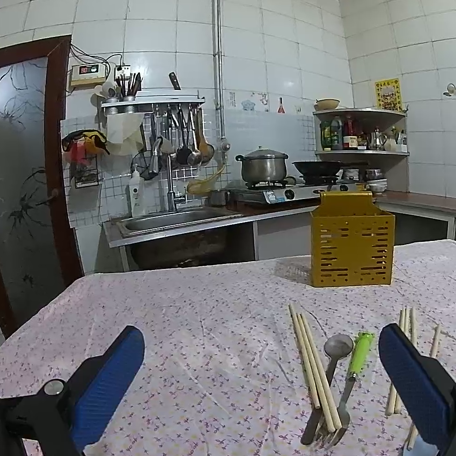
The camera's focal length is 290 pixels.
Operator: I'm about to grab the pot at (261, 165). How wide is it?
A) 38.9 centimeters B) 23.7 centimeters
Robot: B
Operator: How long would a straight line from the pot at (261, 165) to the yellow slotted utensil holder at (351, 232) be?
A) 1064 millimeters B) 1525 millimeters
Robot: A
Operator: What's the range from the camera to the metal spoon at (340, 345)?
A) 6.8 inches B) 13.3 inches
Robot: B
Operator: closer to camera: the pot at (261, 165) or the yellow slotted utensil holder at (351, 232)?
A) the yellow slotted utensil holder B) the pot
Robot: A
